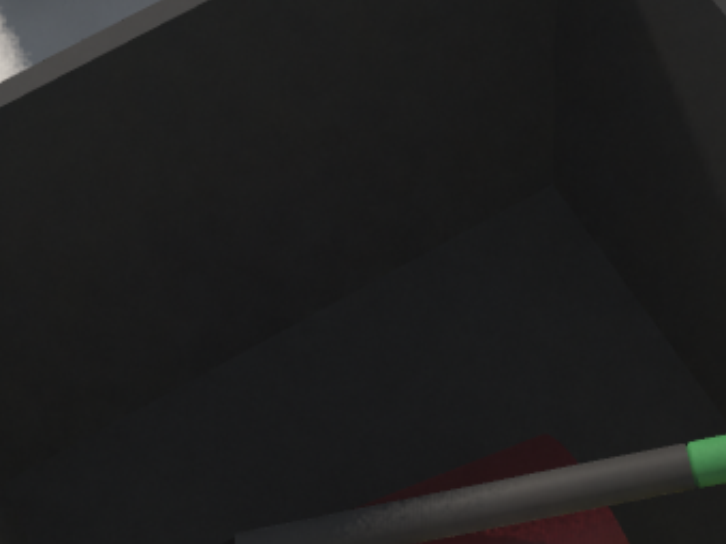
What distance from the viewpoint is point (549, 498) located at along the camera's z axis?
16.42 inches

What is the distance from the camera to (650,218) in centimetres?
48.3

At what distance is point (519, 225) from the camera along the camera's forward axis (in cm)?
54.5

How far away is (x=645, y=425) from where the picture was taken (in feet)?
1.683

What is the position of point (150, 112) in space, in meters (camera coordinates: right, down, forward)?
(-0.049, -0.037, 0.410)

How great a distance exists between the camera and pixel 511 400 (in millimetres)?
520

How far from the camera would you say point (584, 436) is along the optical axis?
1.683 feet

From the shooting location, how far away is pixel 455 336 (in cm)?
53.0

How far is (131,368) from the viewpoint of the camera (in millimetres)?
505

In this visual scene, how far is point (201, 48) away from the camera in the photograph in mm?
400
